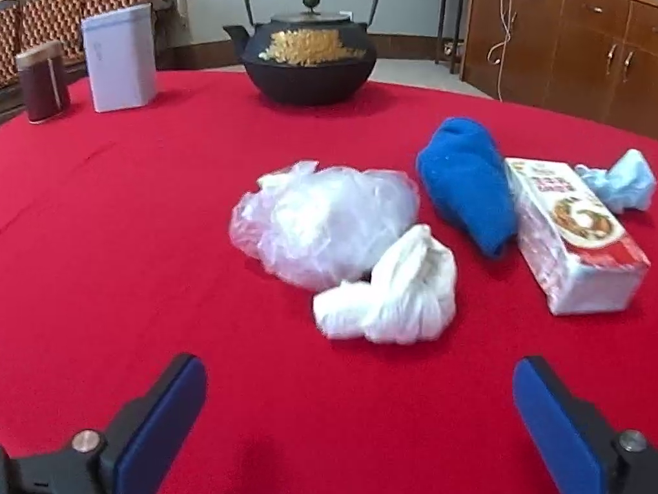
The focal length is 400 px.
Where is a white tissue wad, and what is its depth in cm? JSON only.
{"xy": [390, 293], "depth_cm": 15.1}
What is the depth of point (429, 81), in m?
2.17
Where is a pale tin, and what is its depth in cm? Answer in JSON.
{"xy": [119, 57], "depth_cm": 36.6}
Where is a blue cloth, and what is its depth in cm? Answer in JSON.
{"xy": [468, 183], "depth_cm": 21.5}
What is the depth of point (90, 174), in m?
0.28
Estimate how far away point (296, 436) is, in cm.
13.2
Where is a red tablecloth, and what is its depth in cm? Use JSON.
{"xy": [110, 260], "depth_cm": 19.8}
